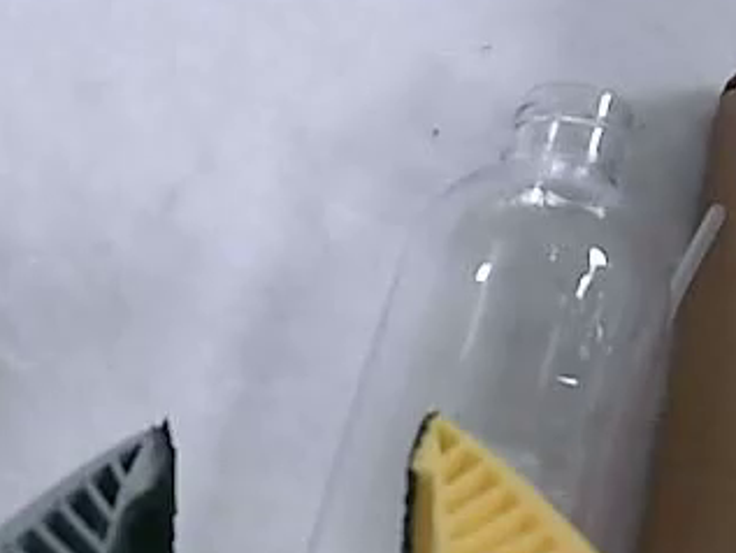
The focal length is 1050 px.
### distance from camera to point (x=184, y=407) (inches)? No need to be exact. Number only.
7

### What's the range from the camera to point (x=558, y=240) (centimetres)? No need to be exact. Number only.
20

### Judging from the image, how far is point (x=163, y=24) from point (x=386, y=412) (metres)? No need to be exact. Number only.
0.08

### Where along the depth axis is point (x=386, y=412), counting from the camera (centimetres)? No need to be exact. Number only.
18

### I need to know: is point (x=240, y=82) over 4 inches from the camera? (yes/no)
Yes.

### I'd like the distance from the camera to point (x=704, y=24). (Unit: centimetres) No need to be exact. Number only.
22

